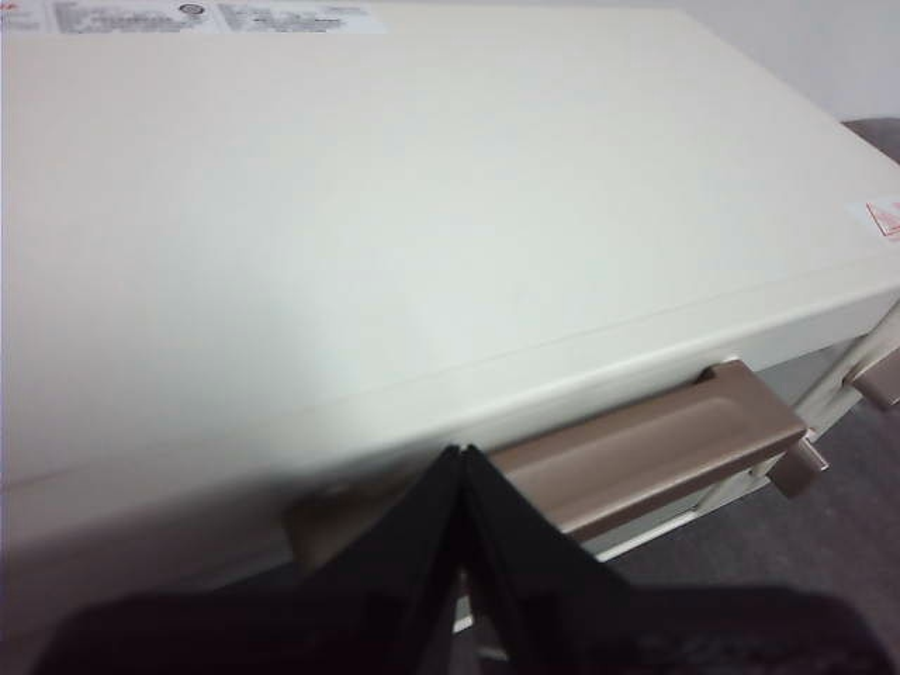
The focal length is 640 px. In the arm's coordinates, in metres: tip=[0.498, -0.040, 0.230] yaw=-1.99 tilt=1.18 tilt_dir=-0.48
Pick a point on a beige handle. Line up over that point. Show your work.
Beige handle: pixel (595, 474)
Where the gripper would land: (464, 495)
Error right in the picture: about 0.033 m
Error up in the picture: about 0.018 m
Picture right, in the arm's axes = (cos(yaw), sin(yaw)) = (cos(-1.99), sin(-1.99)) = (-0.407, -0.913)
Picture up, in the arm's axes = (-sin(yaw), cos(yaw)) = (0.913, -0.407)
Move = error right * picture right + error up * picture up = 0.033 * (-0.407, -0.913) + 0.018 * (0.913, -0.407) = (0.003, -0.037) m
New position = tip + move = (0.498, -0.040) + (0.003, -0.037) = (0.501, -0.077) m
Distance to move = sqrt(0.003^2 + (-0.037)^2) = 0.037 m
Lined up before moving (within 0.02 m)? 0.037 >= 0.02, so no
